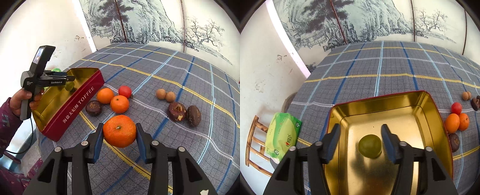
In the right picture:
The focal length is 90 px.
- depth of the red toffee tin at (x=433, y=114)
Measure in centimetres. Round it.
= 12
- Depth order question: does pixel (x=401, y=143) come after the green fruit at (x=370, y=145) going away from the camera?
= Nope.
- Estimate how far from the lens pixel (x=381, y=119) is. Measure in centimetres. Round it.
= 18
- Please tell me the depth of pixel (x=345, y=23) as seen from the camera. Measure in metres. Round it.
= 0.44
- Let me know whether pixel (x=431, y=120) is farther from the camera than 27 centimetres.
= Nope.
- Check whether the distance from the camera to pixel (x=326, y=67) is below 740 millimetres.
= Yep.
